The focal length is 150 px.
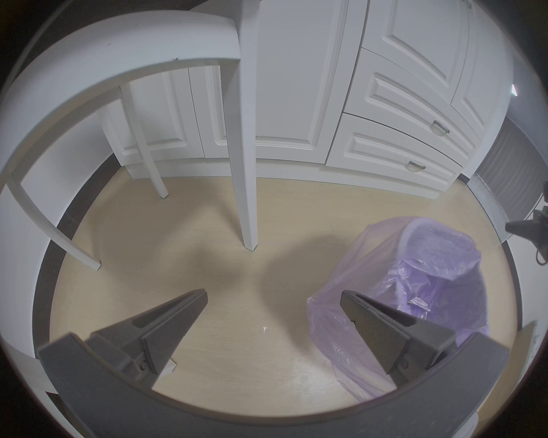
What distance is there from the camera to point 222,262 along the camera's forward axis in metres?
0.335

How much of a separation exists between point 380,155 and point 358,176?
4.53 inches

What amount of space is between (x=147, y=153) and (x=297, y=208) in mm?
478

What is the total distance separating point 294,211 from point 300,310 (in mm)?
275

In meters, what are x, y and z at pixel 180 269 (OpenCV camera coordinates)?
(-0.225, 0.120, 0.312)

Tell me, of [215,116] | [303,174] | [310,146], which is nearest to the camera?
[215,116]

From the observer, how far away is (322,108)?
0.324 meters

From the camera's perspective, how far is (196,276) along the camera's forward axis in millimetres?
307

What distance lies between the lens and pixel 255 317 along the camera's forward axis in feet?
0.877

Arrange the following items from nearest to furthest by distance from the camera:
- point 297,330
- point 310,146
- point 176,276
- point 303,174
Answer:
point 297,330, point 176,276, point 310,146, point 303,174

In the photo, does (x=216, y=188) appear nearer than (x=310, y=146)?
No

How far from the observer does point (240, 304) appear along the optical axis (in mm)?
281

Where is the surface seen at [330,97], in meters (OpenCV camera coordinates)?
(0.148, -0.314, 0.297)

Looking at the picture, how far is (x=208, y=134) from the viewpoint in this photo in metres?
0.380

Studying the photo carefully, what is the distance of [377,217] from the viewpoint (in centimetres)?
46.4

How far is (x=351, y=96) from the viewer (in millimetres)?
287

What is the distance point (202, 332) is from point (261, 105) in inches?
21.38

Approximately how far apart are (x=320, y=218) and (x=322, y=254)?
0.118 m

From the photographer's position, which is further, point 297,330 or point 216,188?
point 216,188

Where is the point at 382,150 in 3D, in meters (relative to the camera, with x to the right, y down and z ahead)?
(0.370, -0.234, 0.406)

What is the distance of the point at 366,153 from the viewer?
16.69 inches

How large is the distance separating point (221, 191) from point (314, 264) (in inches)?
14.42

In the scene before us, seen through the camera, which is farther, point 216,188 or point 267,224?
point 216,188
